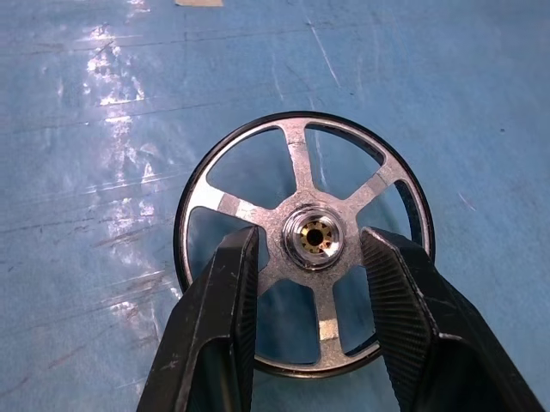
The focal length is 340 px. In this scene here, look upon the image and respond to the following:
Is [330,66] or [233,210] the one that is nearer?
[233,210]

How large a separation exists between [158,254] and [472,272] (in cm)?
13.1

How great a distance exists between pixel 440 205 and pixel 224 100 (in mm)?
112

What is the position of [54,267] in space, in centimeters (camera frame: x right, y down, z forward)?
(-7.4, 2.1, 11.5)

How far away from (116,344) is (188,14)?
0.16 m

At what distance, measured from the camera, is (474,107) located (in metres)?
0.18

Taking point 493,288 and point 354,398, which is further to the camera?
point 493,288

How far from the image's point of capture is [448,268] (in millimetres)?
145

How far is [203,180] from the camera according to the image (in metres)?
0.10

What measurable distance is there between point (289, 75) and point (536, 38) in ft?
0.58

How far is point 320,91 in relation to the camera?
169mm

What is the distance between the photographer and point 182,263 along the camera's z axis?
0.10m

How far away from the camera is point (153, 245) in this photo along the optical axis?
0.409 feet

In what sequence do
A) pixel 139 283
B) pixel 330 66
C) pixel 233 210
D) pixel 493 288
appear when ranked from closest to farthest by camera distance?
pixel 233 210 < pixel 139 283 < pixel 493 288 < pixel 330 66

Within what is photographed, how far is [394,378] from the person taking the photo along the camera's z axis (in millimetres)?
76

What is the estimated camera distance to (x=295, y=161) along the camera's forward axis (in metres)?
0.10

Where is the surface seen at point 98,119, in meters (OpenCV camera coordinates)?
(-0.072, -0.036, 0.141)

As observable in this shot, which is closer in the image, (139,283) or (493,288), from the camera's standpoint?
(139,283)

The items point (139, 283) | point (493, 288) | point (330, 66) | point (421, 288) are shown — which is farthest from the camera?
point (330, 66)

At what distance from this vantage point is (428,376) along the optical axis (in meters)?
0.06

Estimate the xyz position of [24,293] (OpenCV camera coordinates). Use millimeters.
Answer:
(-81, 29, 110)

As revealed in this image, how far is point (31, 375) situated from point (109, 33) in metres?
0.15

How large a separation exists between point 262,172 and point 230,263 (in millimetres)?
75
